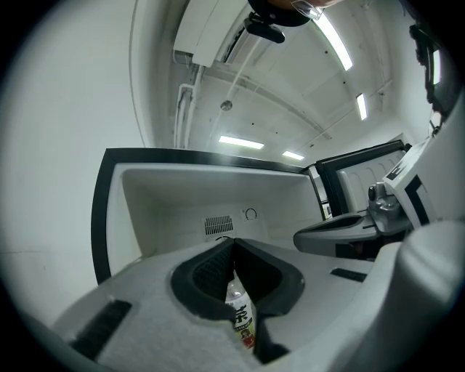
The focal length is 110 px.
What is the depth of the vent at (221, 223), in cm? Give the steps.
Real span ≈ 8.5 cm
Edge pixels: (204, 227), (232, 222)
Span in pixels = √((232 - 204)² + (227 - 222)²) = 28 px
Depth = focal length × real span / span in pixels = 110 × 8.5 / 28 = 33.4 cm
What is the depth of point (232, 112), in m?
2.415
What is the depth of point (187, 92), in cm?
121.8
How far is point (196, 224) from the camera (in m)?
0.293
